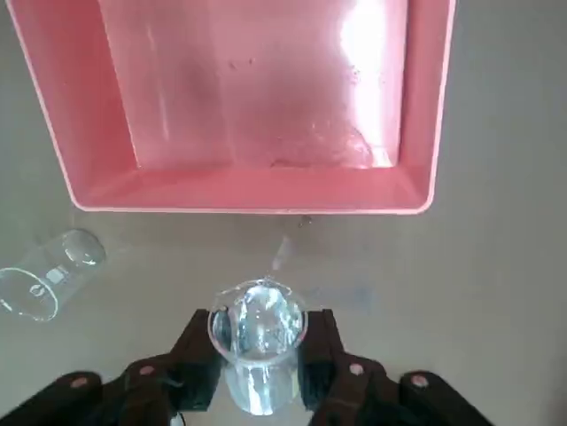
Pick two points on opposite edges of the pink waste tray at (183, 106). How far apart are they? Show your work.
True span ~ 31.6 cm
Opposite edges: (42, 106), (442, 106)
Span in pixels = 442 - 42 = 400 px
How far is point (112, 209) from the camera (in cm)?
31.6
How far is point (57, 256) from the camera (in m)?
0.438
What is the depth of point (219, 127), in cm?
37.1
